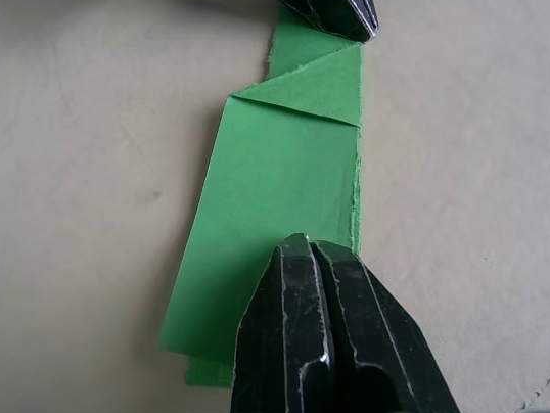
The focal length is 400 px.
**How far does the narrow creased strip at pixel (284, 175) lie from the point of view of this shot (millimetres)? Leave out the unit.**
112

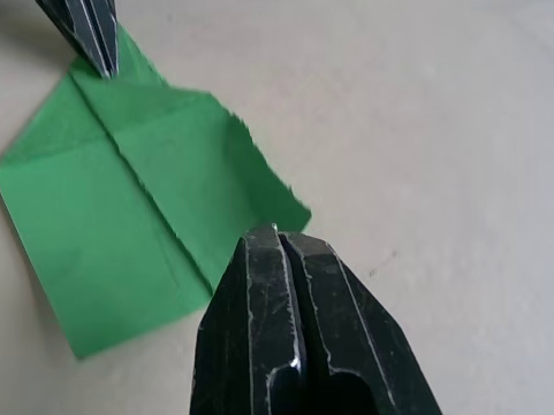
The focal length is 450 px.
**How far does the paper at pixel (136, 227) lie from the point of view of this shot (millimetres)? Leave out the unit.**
141

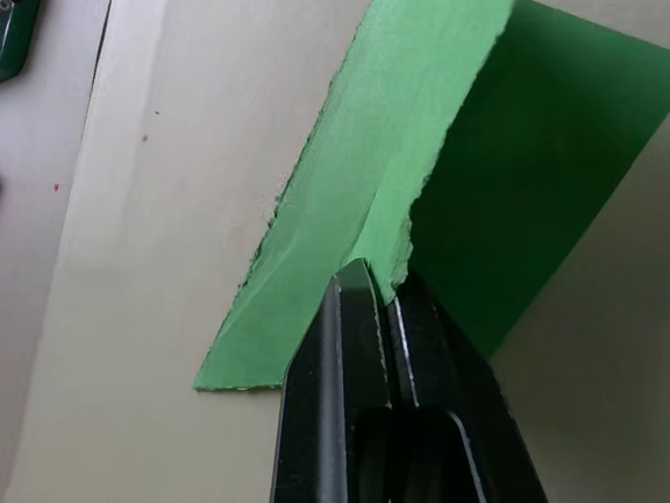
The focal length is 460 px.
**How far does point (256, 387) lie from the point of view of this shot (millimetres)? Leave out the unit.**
136

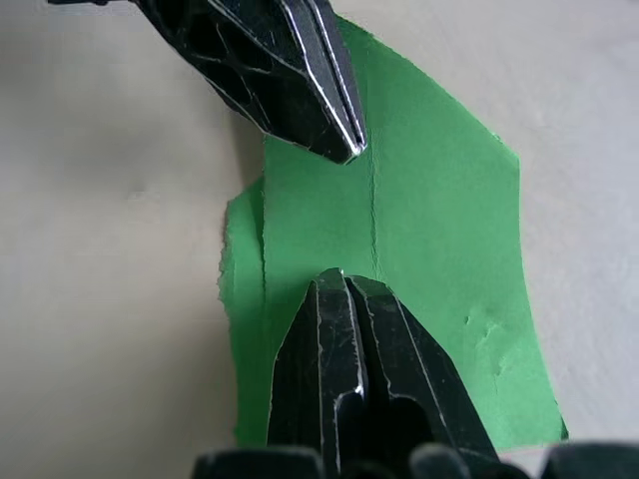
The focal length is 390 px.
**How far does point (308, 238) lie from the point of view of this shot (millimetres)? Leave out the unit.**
108

